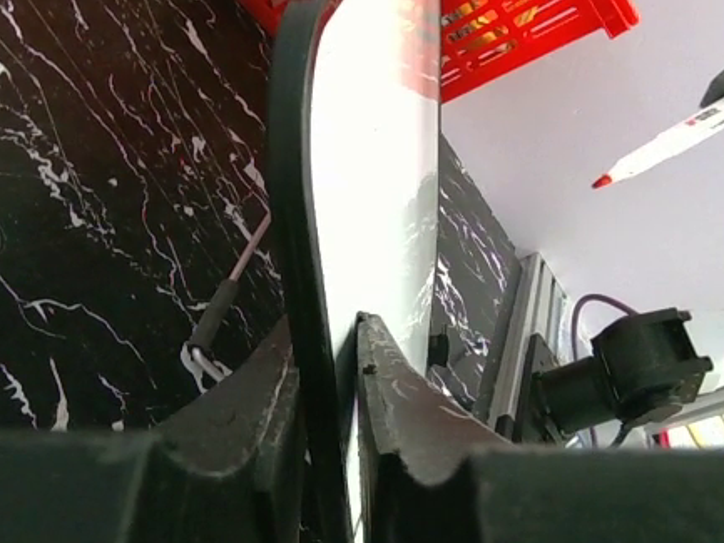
Find the depth of the point at (x=203, y=19). (in centimeters)
Answer:
46.5
Find the depth of the point at (x=199, y=154). (in centimeters)
Answer:
39.3
Find the depth of the point at (x=345, y=408). (in centimeters)
Answer:
11.8
Find the depth of the point at (x=253, y=81). (in centimeters)
Answer:
48.6
